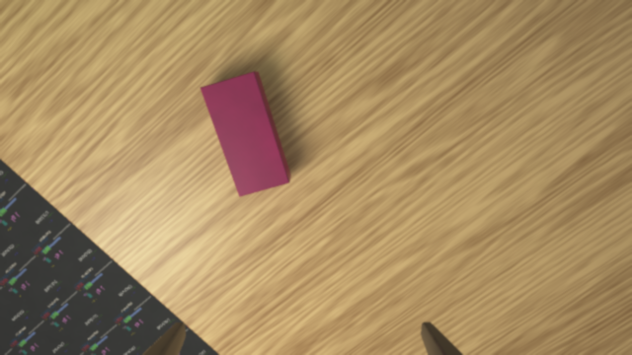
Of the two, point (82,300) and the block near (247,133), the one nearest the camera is the block near (247,133).
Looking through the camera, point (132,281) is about 129.4 centimetres away.
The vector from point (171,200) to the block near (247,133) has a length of 12.3 centimetres.
